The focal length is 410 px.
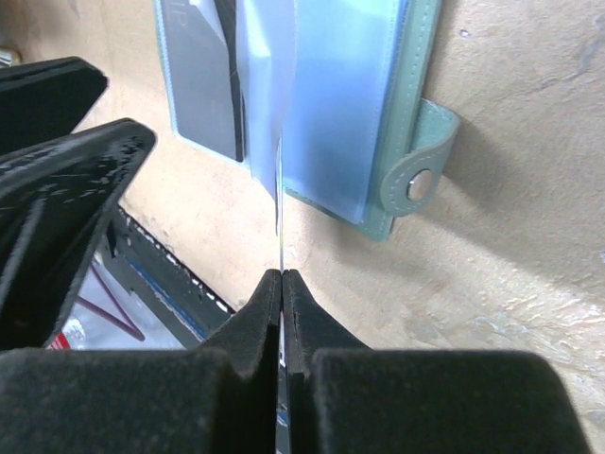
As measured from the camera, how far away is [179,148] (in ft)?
0.90

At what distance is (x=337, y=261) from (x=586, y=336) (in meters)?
0.11

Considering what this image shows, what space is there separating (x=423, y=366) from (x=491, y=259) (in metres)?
0.13

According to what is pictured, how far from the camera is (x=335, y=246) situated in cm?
20.7

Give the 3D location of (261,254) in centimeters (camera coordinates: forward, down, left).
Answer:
(25.8, 1.8, 2.6)

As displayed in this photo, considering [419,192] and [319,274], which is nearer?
[419,192]

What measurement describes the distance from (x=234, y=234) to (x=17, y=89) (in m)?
0.16

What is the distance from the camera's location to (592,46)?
0.352ft

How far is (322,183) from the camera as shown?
0.592 feet

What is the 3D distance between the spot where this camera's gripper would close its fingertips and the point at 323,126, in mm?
62

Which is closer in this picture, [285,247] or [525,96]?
[525,96]

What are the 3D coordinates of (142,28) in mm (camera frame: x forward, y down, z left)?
(247, -121, 98)

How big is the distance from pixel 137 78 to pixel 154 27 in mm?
47

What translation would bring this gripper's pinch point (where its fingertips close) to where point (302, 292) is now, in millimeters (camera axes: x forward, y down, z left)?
(-34, 1, -7)

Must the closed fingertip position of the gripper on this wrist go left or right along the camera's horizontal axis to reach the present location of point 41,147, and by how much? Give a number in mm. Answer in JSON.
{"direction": "left", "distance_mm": 62}

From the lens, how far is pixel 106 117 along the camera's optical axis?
1.111 ft

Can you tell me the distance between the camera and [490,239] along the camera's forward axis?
0.485ft

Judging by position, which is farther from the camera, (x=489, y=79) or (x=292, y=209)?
(x=292, y=209)

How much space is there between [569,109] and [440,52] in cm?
4.2

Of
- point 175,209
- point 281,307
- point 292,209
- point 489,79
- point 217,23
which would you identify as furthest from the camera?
point 175,209

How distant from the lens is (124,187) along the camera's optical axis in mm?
127

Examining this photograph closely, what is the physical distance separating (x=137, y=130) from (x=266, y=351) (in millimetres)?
79

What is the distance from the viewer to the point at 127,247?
427 millimetres

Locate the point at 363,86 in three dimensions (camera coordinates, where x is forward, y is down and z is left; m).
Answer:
(0.146, -0.049, -0.021)

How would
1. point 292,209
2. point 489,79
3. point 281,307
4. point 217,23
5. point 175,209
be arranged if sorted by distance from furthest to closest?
point 175,209 → point 292,209 → point 217,23 → point 489,79 → point 281,307

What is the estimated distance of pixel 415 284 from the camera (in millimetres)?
180

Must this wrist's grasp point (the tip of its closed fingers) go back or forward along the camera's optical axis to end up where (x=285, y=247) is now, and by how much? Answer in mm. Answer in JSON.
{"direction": "forward", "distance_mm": 87}
